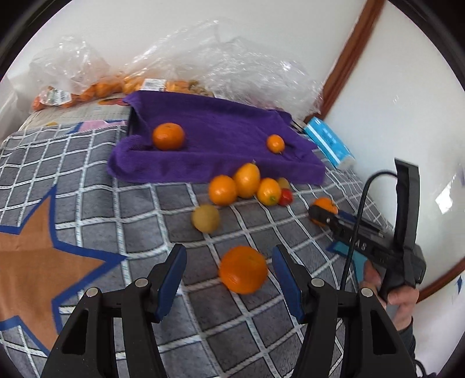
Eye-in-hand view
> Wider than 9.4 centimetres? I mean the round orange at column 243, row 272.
Nope
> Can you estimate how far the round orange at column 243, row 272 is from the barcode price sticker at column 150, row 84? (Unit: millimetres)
402 millimetres
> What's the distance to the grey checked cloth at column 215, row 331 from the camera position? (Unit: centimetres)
10.9 centimetres
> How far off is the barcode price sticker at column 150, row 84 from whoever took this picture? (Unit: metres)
0.303 metres
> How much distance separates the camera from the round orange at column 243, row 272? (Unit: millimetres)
124 millimetres
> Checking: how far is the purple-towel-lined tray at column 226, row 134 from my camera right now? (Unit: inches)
11.8 inches
